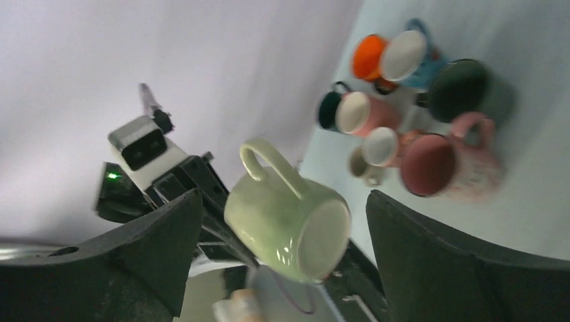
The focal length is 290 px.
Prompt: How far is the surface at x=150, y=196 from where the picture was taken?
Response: Somewhere near 279 millimetres.

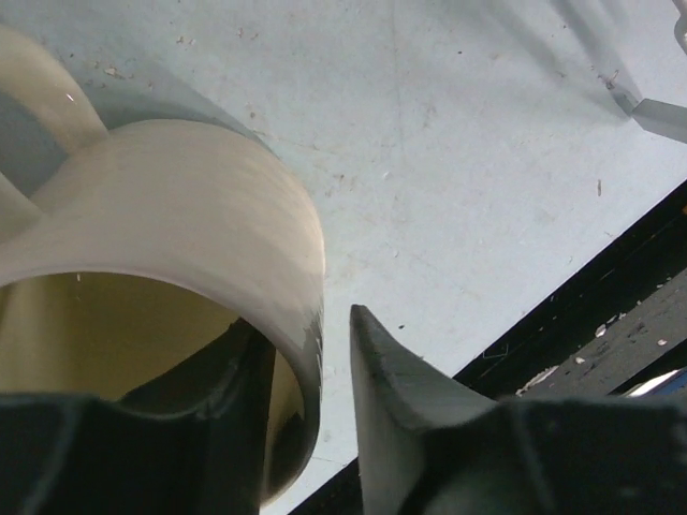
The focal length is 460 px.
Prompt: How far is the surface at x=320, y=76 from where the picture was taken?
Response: Somewhere near 149 millimetres.

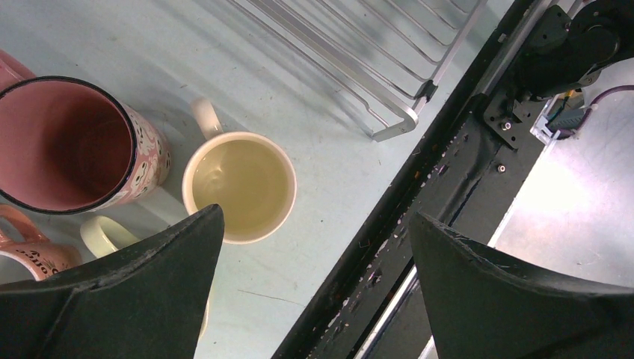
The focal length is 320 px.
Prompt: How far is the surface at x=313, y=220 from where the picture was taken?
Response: Somewhere near 357 millimetres.

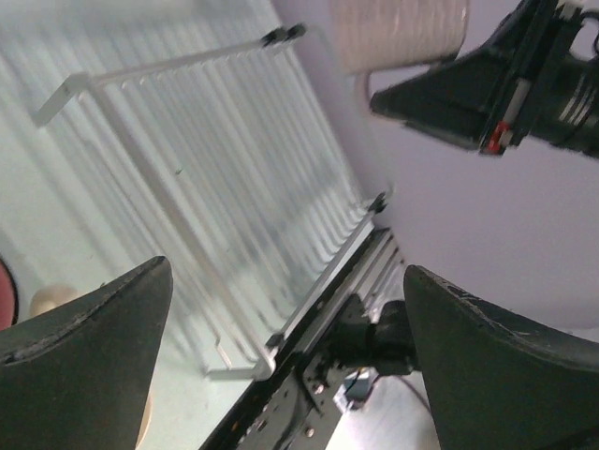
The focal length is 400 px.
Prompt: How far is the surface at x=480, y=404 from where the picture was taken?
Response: Somewhere near 90 millimetres.

